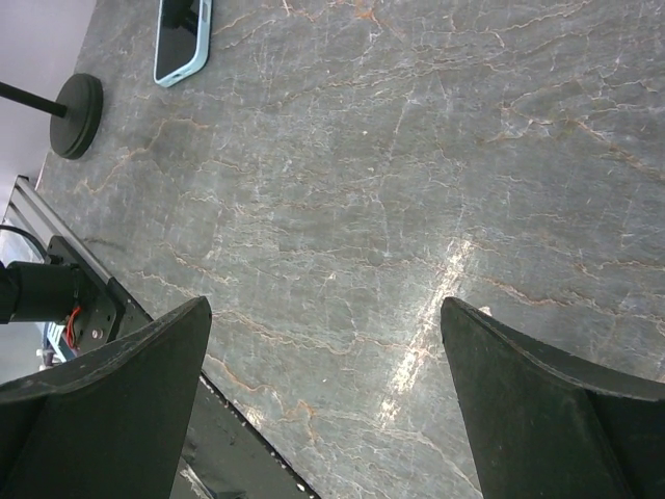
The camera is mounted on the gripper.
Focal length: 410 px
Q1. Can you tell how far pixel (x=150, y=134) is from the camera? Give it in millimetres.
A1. 423 millimetres

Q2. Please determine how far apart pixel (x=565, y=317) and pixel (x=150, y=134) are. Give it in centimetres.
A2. 41.0 centimetres

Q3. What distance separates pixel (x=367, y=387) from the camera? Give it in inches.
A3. 9.5 inches

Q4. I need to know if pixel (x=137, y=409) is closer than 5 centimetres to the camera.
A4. nope

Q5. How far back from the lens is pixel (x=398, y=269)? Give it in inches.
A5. 9.5 inches

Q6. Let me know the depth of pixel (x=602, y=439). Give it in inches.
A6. 2.4 inches

